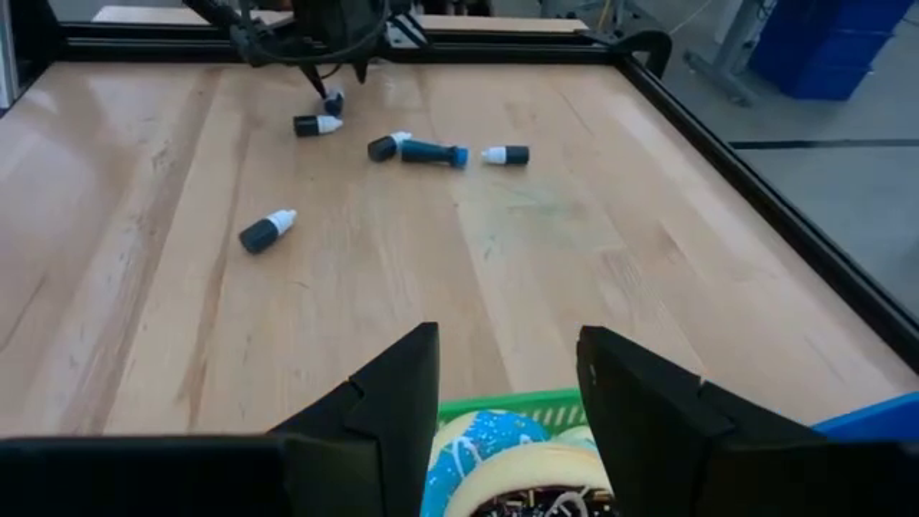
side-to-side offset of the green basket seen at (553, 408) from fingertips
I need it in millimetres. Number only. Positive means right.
36
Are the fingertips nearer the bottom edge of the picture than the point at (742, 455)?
nope
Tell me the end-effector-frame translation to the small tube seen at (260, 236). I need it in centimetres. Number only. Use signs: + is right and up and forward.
(-16.4, -5.1, 24.1)
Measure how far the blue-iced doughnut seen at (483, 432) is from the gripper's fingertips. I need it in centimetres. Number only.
11.4
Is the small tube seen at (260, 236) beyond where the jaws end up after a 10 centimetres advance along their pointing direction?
yep
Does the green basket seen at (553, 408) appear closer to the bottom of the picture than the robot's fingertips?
yep
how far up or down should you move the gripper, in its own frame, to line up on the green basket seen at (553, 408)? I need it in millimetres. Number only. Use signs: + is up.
-99
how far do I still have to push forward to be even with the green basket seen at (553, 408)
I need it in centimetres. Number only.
10.1
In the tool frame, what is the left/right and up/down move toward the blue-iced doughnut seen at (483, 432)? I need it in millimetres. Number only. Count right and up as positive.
(-1, -89)
